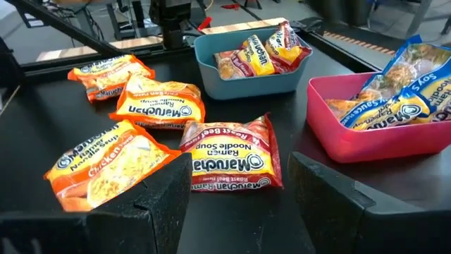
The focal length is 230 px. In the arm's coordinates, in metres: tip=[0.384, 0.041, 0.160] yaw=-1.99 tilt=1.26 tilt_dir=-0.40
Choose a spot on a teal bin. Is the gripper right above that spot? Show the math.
Teal bin: at (223, 89)
Where the gripper would land: below the image
Gap right in the image: about -0.024 m
Gap up in the image: about 0.276 m
Image right, in the arm's axes = (cos(yaw), sin(yaw)) = (cos(-1.99), sin(-1.99)) = (-0.407, -0.913)
Image up, in the arm's axes = (-sin(yaw), cos(yaw)) = (0.913, -0.407)
Move = gap right * image right + gap up * image up = -0.024 * (-0.407, -0.913) + 0.276 * (0.913, -0.407) = (0.262, -0.090) m
Target = tip + move = (0.384, 0.041) + (0.262, -0.090) = (0.646, -0.049) m
Distance to move = sqrt(0.262^2 + (-0.090)^2) = 0.277 m
Lined up (within 0.02 m)? 0.277 >= 0.02, so no
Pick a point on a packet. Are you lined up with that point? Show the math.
Packet: at (99, 168)
Where the gripper would land: below the image
Gap right in the image: about -0.167 m
Gap up in the image: about 0.106 m
Image right, in the arm's axes = (cos(yaw), sin(yaw)) = (cos(-1.99), sin(-1.99)) = (-0.407, -0.913)
Image up, in the arm's axes = (-sin(yaw), cos(yaw)) = (0.913, -0.407)
Move = gap right * image right + gap up * image up = -0.167 * (-0.407, -0.913) + 0.106 * (0.913, -0.407) = (0.165, 0.109) m
Target = tip + move = (0.384, 0.041) + (0.165, 0.109) = (0.549, 0.150) m
Distance to move = sqrt(0.165^2 + 0.109^2) = 0.198 m
Lined up (within 0.02 m)? 0.198 >= 0.02, so no
